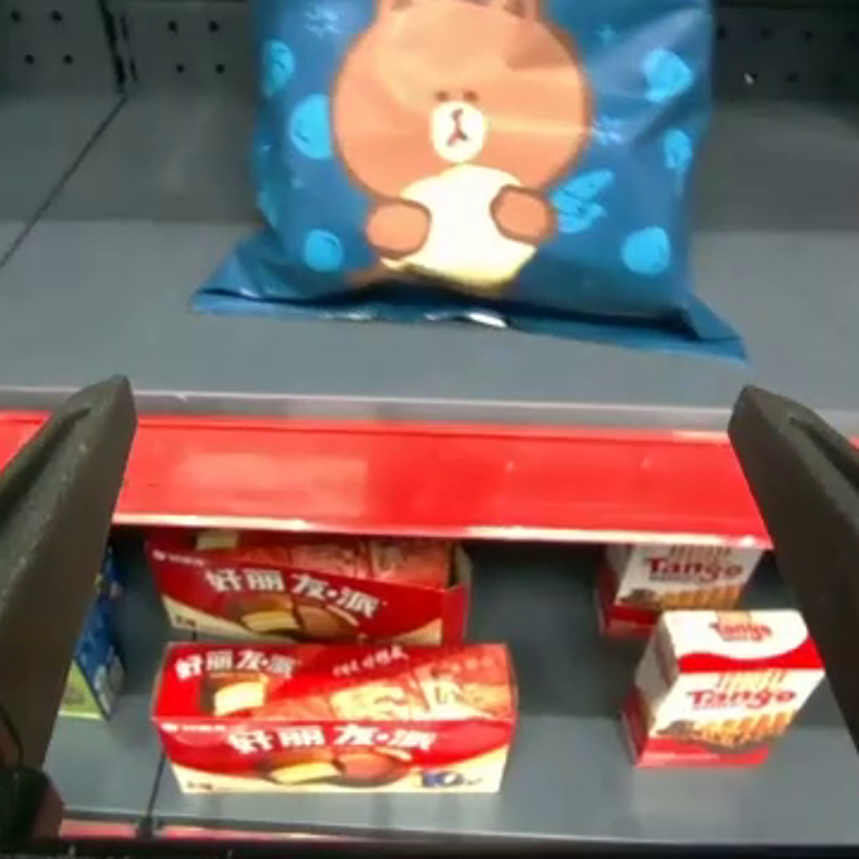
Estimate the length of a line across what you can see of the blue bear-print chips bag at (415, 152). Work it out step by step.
Real size ≈ 15.9 cm
Endpoints: (255, 139), (688, 175)
Apparent size = √((688 − 255)² + (175 − 139)²) = 434 px
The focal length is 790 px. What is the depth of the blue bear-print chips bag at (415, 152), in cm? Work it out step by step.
Depth = focal length × real size / apparent size = 790 × 15.9 / 434 = 28.9 cm
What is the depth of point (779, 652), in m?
0.511
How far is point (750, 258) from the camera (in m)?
0.349
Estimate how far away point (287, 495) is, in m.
0.284
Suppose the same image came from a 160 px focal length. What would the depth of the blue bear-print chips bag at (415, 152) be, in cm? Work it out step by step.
Depth = focal length × real size / apparent size = 160 × 15.9 / 434 = 5.9 cm
